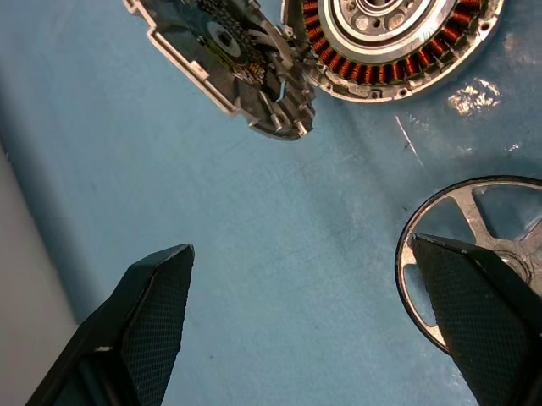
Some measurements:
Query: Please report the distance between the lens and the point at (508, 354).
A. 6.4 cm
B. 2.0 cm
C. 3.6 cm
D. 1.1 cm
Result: A
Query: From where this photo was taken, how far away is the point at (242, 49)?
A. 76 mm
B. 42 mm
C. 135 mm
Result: C
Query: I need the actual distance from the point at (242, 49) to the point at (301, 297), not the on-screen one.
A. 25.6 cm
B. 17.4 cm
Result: B
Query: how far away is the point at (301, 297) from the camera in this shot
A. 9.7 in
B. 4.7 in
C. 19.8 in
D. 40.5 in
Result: A
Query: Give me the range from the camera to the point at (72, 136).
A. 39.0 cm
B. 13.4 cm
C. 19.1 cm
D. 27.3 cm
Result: A
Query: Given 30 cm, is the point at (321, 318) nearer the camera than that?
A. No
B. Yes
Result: B
